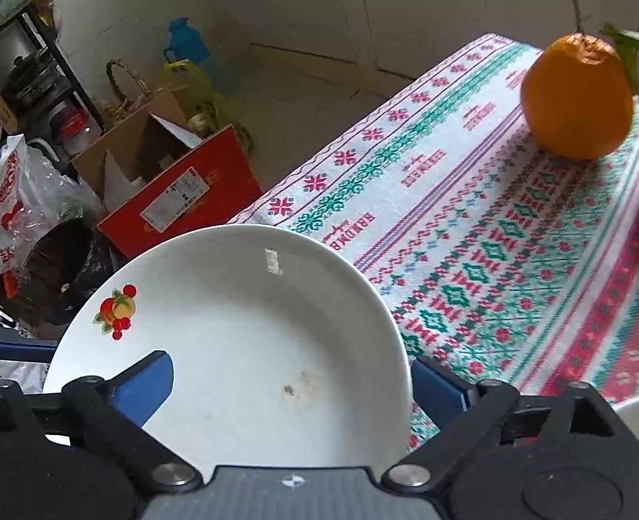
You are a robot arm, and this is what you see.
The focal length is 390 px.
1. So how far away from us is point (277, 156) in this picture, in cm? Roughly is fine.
118
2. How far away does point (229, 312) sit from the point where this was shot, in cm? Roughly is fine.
18
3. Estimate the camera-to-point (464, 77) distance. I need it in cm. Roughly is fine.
29
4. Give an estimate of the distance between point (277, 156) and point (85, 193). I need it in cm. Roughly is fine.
57
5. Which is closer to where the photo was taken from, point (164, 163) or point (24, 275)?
point (24, 275)
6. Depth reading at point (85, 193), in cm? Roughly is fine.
91
